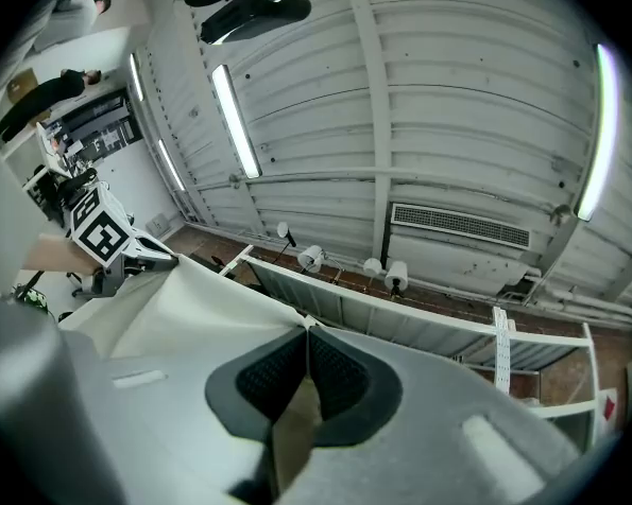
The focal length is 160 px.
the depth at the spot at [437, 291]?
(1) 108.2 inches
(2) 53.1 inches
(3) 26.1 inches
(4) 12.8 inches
(2)
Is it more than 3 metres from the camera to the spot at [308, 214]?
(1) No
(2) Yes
(1)
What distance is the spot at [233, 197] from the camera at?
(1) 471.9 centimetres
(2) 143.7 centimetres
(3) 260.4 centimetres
(3)
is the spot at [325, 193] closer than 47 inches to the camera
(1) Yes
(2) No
(2)
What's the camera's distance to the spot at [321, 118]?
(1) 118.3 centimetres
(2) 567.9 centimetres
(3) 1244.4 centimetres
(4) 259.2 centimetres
(1)
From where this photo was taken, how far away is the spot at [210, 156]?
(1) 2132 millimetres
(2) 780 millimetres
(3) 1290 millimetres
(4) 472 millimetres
(1)
